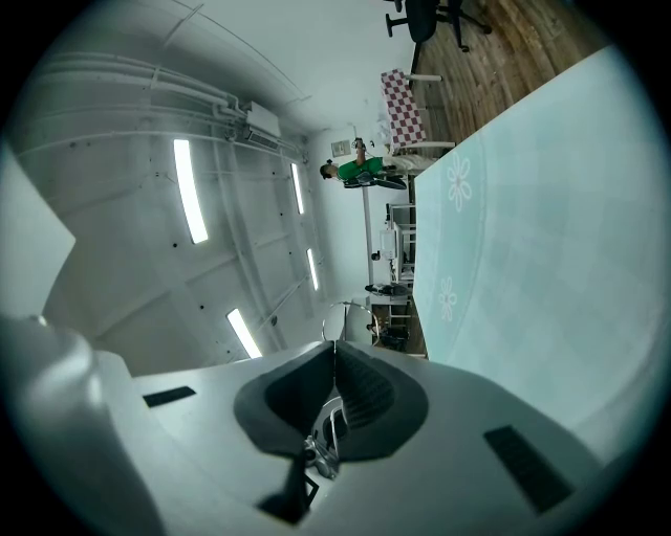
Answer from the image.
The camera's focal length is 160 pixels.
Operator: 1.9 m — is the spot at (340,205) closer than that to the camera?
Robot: No
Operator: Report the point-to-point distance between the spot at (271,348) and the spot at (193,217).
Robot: 2.97 m
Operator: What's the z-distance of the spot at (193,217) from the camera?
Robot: 1.31 m
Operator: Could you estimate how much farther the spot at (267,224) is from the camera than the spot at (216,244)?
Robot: 0.98 m
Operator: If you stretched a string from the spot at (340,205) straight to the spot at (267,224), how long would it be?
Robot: 1.95 m
